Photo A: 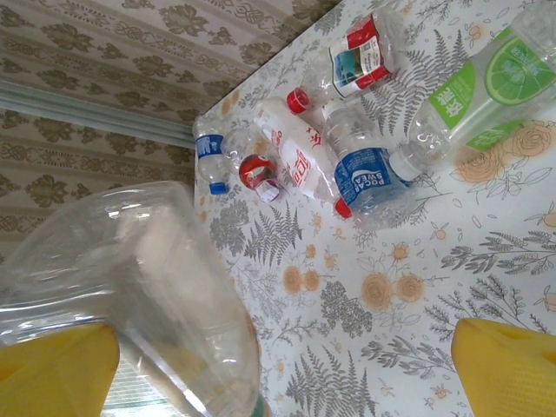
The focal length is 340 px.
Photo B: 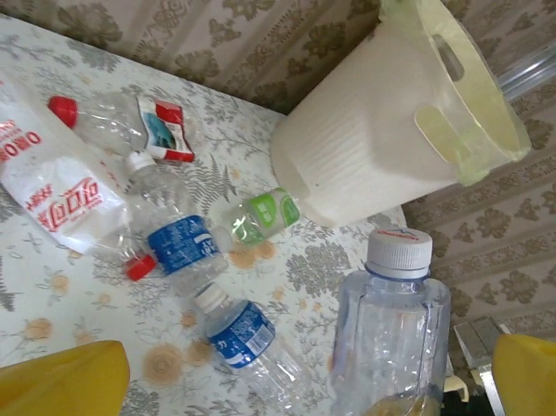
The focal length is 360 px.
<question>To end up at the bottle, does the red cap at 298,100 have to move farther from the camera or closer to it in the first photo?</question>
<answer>closer</answer>
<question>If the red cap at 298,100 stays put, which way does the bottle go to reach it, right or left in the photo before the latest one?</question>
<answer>left</answer>
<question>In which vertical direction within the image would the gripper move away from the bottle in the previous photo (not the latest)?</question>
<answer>down</answer>
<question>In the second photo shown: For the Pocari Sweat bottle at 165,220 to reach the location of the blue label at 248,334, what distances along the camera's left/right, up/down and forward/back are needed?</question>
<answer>right 8.6cm; down 11.9cm; forward 0.1cm</answer>
